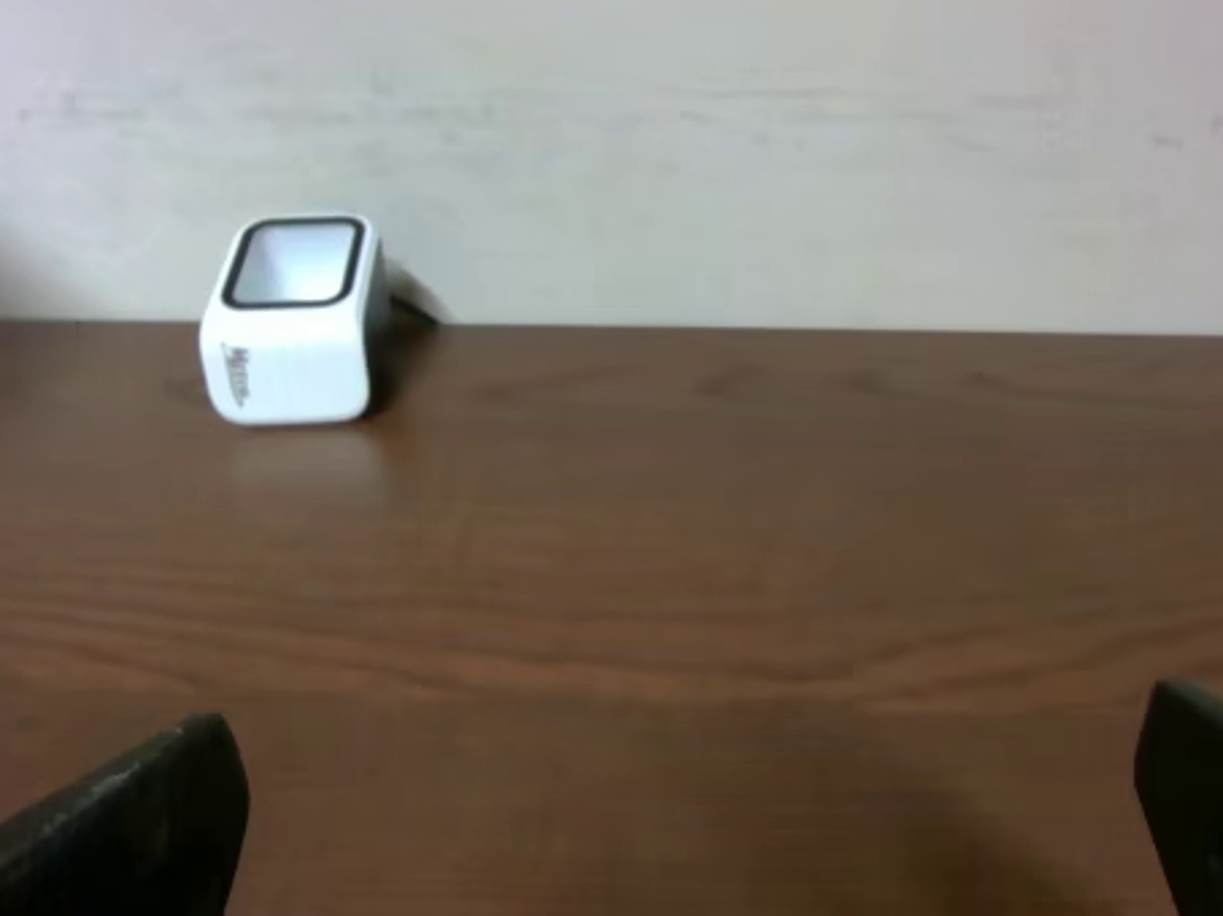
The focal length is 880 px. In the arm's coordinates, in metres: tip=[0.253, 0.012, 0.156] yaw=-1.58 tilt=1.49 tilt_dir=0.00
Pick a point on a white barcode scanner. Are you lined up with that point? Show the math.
White barcode scanner: pixel (298, 312)
Where the gripper would land, going straight down: below the picture
Offset right in the picture ≈ -0.206 m
Offset up in the picture ≈ 0.379 m
Picture right, in the arm's axes = (cos(yaw), sin(yaw)) = (cos(-1.58), sin(-1.58)) = (-0.009, -1.000)
Picture up, in the arm's axes = (-sin(yaw), cos(yaw)) = (1.000, -0.009)
Move = offset right × picture right + offset up × picture up = -0.206 × (-0.009, -1.000) + 0.379 × (1.000, -0.009) = (0.381, 0.203) m
Goal = tip + move = (0.253, 0.012) + (0.381, 0.203) = (0.634, 0.215) m
Length of the move = √(0.381² + 0.203²) = 0.432 m
Lined up (within 0.02 m)? 0.432 ≥ 0.02, so no
